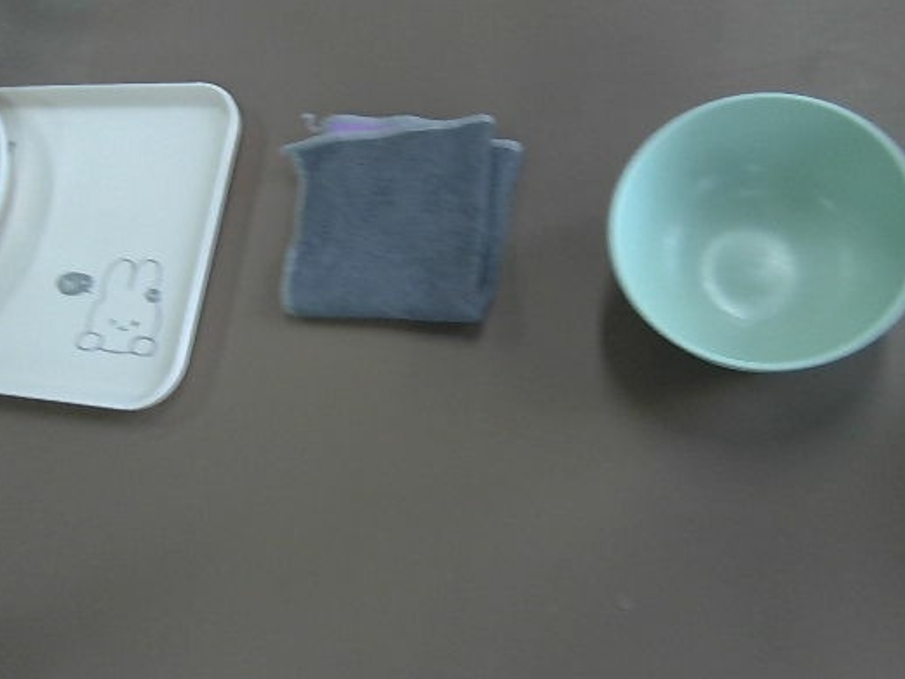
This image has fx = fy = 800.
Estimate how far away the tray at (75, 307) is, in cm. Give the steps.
Actual span ≈ 22.1 cm
Edge pixels: (33, 397), (103, 86)
Apparent span = √((103 - 33)² + (397 - 86)²) = 319 px
Depth = focal length × actual span / apparent span = 800 × 22.1 / 319 = 55.4 cm
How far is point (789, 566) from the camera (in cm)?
36.9
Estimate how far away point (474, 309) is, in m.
0.433
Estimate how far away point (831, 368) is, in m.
0.387
